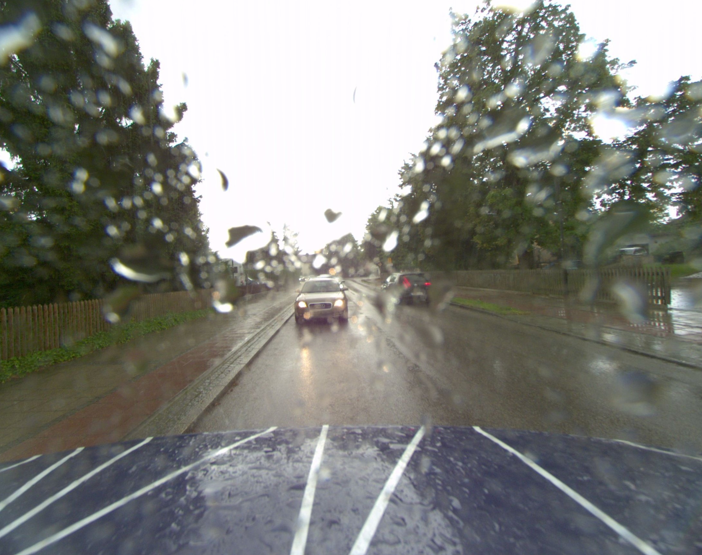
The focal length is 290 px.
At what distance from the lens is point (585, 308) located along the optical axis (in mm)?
10322

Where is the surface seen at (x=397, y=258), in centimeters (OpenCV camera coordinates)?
(604, -252, 3985)

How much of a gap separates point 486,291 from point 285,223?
39346 millimetres

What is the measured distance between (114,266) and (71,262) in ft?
2.59

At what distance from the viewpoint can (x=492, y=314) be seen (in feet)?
32.4

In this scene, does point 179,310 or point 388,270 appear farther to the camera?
point 388,270

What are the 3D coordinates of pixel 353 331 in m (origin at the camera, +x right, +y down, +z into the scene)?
(0.04, 1.55, 8.53)

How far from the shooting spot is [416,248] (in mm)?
26776

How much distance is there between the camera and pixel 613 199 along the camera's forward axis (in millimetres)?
16931

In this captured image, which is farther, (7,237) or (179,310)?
(179,310)

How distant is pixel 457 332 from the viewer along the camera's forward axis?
8.02 metres

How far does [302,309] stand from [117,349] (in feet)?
15.7

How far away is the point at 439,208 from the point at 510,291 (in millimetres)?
9151

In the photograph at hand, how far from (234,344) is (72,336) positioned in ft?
10.1

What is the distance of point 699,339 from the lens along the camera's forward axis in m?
6.14

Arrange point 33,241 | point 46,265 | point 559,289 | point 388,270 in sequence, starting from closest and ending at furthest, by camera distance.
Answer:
1. point 33,241
2. point 46,265
3. point 559,289
4. point 388,270

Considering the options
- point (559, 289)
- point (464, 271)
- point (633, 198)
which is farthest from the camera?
point (464, 271)

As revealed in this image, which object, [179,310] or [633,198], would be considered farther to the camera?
[633,198]

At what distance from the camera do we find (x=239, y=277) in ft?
58.3

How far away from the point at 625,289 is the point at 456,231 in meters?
10.7

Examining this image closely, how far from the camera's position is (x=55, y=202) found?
17.4 feet

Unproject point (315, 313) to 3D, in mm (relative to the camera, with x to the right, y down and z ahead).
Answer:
(-1087, 1100, 8756)

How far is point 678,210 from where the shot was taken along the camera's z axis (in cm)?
1547
